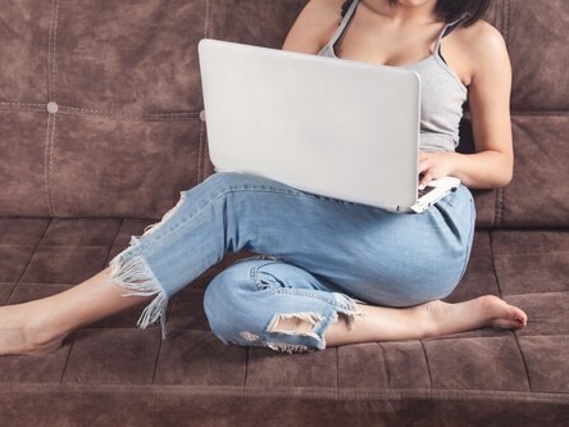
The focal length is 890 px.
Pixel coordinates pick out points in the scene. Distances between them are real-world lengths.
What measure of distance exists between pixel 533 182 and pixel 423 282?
42 centimetres

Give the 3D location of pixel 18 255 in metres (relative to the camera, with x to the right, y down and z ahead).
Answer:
(-0.51, 0.08, 1.71)

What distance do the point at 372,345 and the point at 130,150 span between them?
0.66 metres

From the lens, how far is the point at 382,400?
137 cm

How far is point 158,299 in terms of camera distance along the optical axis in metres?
1.44

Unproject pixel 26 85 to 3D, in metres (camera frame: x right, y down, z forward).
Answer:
(-0.52, -0.26, 1.79)

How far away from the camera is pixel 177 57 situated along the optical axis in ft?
5.79

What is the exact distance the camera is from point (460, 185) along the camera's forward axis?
1.63 m

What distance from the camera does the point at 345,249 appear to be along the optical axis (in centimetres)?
145

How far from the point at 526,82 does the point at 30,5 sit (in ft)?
3.23

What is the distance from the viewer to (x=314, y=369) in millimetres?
1400

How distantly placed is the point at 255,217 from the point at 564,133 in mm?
681

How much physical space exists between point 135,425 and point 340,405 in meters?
0.33

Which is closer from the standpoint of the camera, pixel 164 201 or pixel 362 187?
pixel 362 187

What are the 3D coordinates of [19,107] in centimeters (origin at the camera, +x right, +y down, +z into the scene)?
(-54, -22, 180)

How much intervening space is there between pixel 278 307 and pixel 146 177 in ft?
1.72

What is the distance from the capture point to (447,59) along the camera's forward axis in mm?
1638

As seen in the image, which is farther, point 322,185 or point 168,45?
point 168,45

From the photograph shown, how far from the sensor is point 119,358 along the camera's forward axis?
4.67 feet

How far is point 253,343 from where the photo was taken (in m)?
1.44
